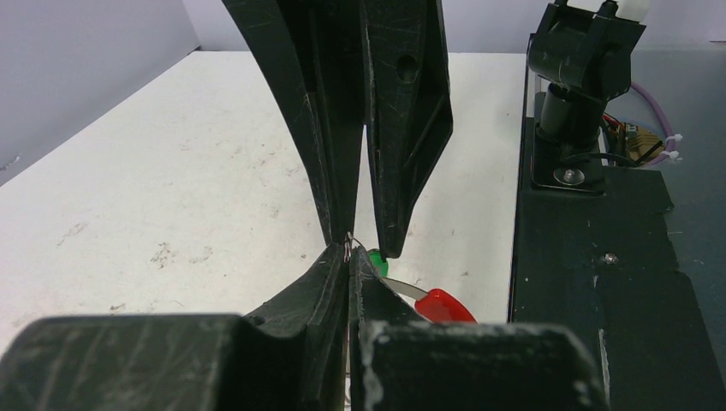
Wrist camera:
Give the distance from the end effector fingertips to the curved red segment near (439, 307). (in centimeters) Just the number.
5.3
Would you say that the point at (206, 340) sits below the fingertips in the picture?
yes
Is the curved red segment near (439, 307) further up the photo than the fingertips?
no
